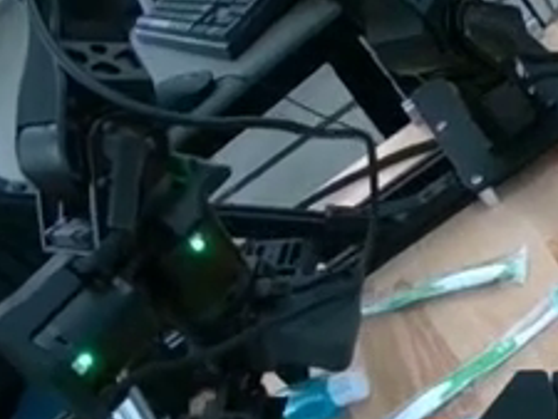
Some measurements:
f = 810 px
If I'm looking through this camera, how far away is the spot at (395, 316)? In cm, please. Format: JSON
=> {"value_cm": 60.5}
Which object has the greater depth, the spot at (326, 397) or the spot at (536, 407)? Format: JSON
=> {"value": "spot at (326, 397)"}
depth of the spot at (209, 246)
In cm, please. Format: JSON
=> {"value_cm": 46.9}
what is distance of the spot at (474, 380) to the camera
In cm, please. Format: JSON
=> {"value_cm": 50.1}
